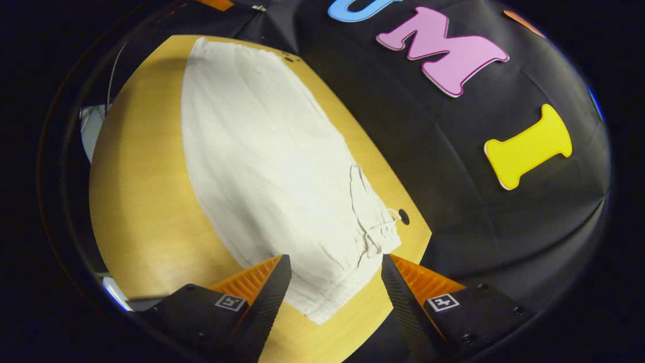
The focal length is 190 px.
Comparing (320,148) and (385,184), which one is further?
(385,184)

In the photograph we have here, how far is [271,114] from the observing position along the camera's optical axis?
0.36 meters

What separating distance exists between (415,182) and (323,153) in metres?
0.35

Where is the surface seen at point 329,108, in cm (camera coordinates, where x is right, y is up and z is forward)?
(1.8, 27.2, 55.9)

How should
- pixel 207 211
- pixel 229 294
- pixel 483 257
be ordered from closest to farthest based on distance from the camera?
pixel 229 294 → pixel 207 211 → pixel 483 257

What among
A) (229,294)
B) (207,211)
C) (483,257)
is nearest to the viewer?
(229,294)

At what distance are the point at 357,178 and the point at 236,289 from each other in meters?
0.38

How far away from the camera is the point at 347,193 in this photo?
377mm

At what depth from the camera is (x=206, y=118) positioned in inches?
9.91

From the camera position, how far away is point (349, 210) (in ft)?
1.16

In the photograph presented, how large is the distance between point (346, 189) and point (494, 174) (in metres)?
0.43

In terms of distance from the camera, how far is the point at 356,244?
0.30m

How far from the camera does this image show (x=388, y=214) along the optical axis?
41.8 cm

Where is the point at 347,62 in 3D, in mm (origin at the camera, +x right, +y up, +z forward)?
(85, 512, 559)

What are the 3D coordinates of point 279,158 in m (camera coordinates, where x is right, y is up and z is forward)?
(-0.075, 0.044, 0.312)

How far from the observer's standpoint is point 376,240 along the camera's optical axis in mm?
333

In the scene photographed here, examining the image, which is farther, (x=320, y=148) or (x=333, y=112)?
(x=333, y=112)

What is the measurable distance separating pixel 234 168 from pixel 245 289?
202 mm

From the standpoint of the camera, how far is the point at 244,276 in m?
0.10

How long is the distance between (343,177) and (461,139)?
0.36m

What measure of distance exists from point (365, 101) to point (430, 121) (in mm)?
243

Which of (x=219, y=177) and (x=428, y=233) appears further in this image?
(x=428, y=233)

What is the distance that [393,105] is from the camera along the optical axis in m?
0.51
